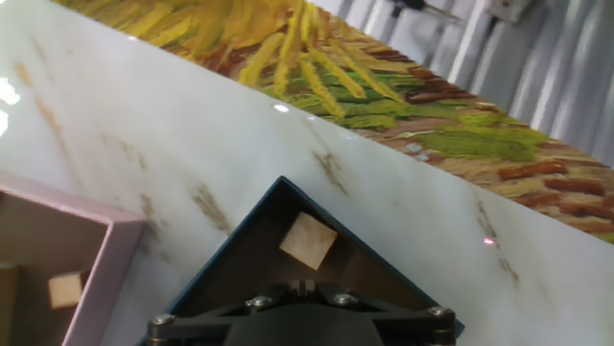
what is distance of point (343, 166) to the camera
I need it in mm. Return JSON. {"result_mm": 342}
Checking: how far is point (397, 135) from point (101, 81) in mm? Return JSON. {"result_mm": 232}
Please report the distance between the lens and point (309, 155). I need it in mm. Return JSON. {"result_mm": 340}
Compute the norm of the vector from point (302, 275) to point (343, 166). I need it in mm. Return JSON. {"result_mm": 89}
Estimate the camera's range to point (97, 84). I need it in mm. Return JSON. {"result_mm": 326}
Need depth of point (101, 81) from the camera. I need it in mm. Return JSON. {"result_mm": 327}
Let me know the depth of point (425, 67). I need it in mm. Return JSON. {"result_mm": 359}
